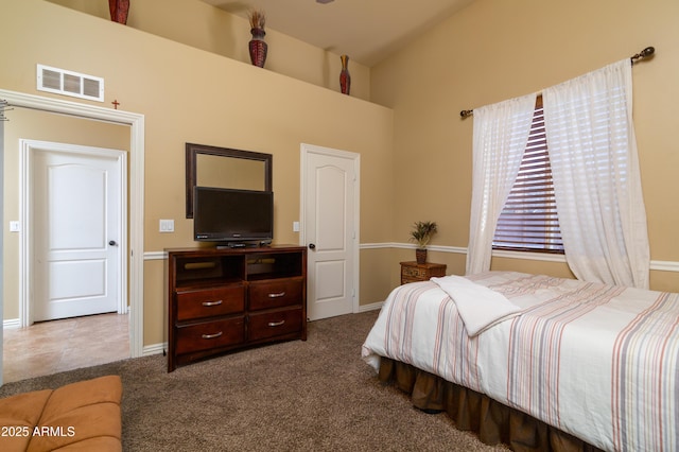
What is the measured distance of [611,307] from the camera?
5.85 feet

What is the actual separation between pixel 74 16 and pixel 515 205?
4.35 m

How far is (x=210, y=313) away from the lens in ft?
9.05

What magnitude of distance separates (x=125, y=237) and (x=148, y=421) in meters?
3.19

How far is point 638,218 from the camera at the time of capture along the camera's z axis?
244 centimetres

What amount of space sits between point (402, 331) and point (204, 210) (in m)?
2.10

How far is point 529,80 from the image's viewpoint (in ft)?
10.3

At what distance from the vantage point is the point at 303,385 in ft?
7.73

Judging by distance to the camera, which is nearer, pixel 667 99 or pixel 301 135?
pixel 667 99

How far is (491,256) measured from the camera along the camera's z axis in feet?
11.1

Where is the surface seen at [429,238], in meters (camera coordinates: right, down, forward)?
(1.18, 0.16, 4.13)

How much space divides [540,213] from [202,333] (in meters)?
3.32

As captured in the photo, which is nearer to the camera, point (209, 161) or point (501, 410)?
point (501, 410)

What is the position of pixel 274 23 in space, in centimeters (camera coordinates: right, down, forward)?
(-83, -256, 399)

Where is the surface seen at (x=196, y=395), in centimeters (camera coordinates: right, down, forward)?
(-101, 120, 223)

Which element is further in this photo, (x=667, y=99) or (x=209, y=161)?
(x=209, y=161)

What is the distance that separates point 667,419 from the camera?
1158 mm

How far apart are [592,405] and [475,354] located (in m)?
0.51

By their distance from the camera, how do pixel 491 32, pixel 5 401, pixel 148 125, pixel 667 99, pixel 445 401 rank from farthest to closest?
pixel 491 32 → pixel 148 125 → pixel 667 99 → pixel 445 401 → pixel 5 401

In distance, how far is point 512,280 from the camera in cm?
253

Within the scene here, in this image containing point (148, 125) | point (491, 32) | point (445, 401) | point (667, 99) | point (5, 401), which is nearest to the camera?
point (5, 401)

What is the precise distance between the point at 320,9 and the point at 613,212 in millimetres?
3645

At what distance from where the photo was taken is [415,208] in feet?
14.3
